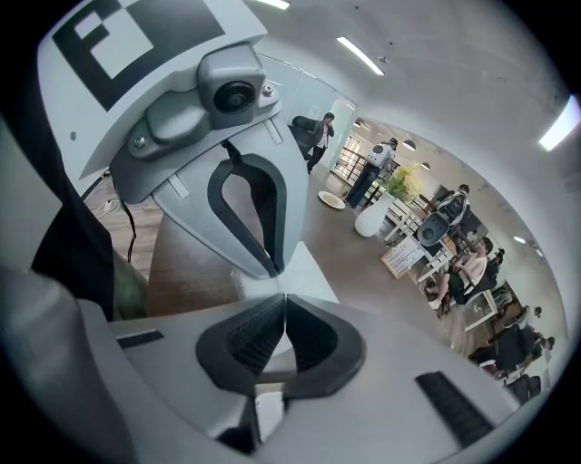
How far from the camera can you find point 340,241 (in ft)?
1.53

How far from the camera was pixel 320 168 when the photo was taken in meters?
3.96

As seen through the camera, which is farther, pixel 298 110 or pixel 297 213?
pixel 298 110

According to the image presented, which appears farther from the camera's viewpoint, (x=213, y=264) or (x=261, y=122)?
(x=213, y=264)

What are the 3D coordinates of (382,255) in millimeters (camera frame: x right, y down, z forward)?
(387, 103, 493)

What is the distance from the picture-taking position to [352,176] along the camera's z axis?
3.80 meters

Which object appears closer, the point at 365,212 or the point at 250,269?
the point at 250,269

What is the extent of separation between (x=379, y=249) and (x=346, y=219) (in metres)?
0.20

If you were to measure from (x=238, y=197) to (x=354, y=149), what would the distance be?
4.96 m

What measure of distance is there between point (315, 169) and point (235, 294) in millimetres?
4040

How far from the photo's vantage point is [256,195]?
0.12 meters

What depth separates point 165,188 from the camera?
0.07 m

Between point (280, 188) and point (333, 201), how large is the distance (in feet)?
2.07

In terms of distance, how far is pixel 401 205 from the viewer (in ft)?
9.42

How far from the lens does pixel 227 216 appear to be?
95 millimetres

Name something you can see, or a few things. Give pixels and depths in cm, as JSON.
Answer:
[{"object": "tissues", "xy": [310, 276], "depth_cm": 11.9}]

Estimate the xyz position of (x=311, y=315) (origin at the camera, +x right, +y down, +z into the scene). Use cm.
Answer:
(1.1, 4.1, 5.9)

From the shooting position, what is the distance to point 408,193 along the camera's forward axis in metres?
0.38
